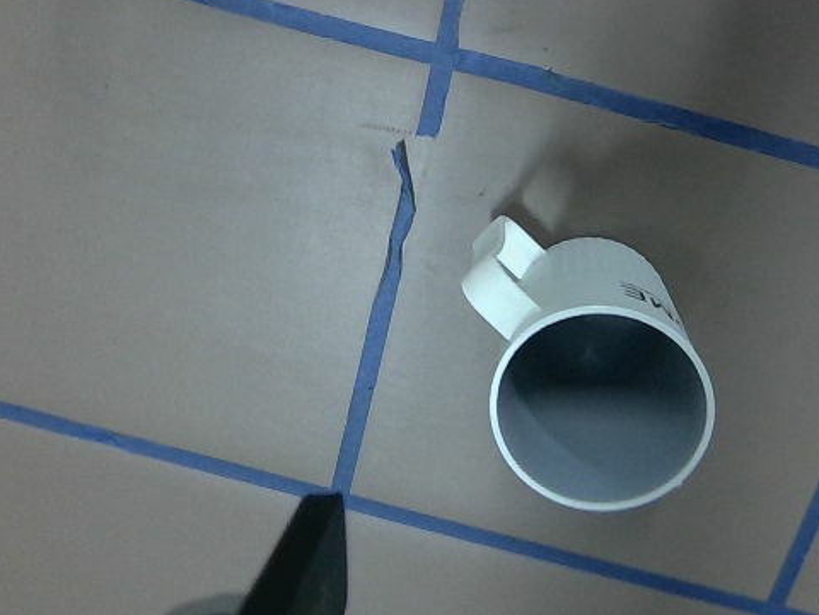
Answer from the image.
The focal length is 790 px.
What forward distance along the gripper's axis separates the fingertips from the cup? 20.6 centimetres
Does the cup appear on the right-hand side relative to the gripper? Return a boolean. True
